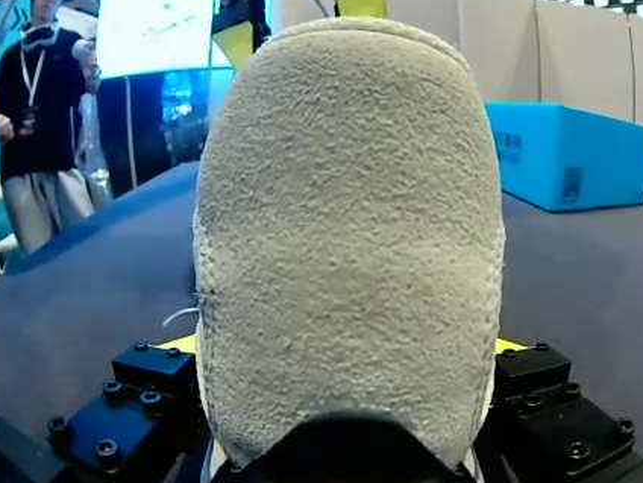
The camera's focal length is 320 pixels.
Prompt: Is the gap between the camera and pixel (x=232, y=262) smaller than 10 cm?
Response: Yes

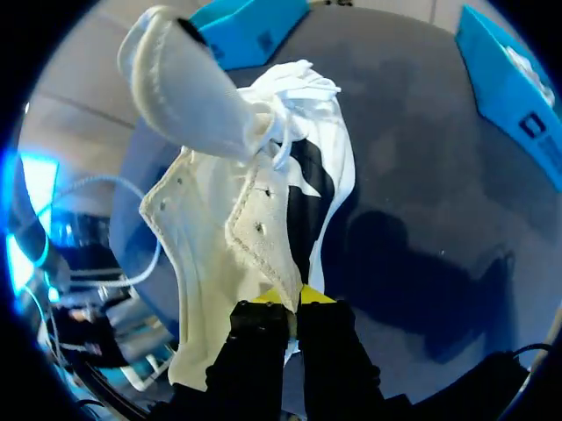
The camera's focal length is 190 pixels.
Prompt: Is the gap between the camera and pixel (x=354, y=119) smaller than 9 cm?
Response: No

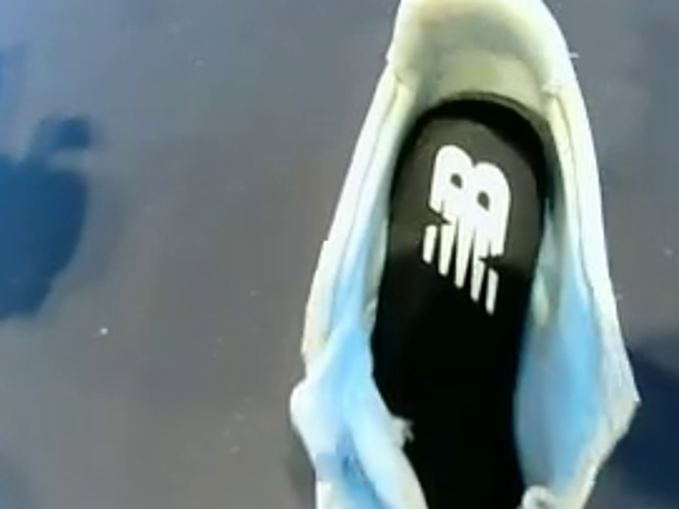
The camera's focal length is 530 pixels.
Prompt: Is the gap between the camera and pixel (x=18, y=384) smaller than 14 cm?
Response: No

